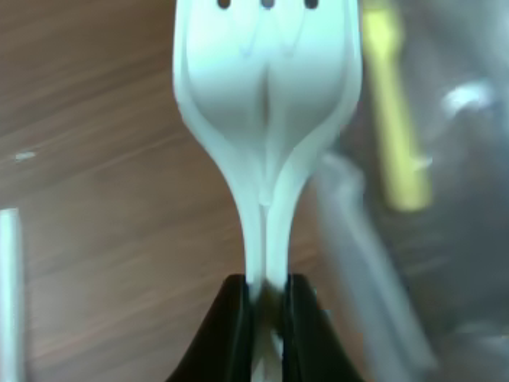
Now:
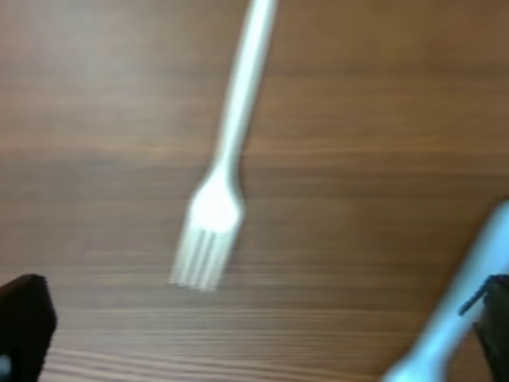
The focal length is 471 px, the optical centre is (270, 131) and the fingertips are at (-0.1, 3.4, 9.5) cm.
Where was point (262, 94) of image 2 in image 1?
[30, 299]
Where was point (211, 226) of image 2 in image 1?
out of view
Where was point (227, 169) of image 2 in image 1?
out of view
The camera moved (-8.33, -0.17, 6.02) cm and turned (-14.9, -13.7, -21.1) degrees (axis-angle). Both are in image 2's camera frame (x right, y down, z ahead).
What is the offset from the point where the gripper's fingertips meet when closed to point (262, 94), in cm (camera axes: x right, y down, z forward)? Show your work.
Same point in image 1: (30, 299)
Lens distortion: small
Without the rotation = (30, 299) rotated by (14.9, 13.7, 21.1) degrees = (145, 98)
Shift in x = 145 - 262 = -117 px
Pixels from centre = 145 - 270 = -125 px
Depth = (focal length * move right - pixels from centre * move ahead) / shift = (471 * (-8.33) - (-125) * 6.02) / (-117) = (-3923.43 - (-752.5)) / (-117) = -3170.93 / (-117) = 27.1 cm
Right of the camera = (x - centre x) * depth / focal length = (262 - 270) * 27.1 / 471 = -0.5 cm
Down from the camera = (y - centre y) * depth / focal length = (94 - 131) * 27.1 / 471 = -2.1 cm
Offset = (right, down, depth) - fingertips = (-0.5, -2.1, 27.1) - (-0.1, 3.4, 9.5) = (-0.4, -5.5, 17.6) cm
Between the fingers? no
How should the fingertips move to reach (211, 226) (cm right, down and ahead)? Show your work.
Same point in image 1: out of view, so can't triangulate
Depth ~ 27.0 cm
Right of the camera = (x - centre x) * depth / focal length = (211 - 270) * 27.0 / 471 = -3.4 cm
Down from the camera = (y - centre y) * depth / focal length = (226 - 131) * 27.0 / 471 = 5.4 cm
Offset = (right, down, depth) - fingertips = (-3.4, 5.4, 27.0) - (-0.1, 3.4, 9.5) = (-3.3, 2.0, 17.5) cm
Between the fingers? no
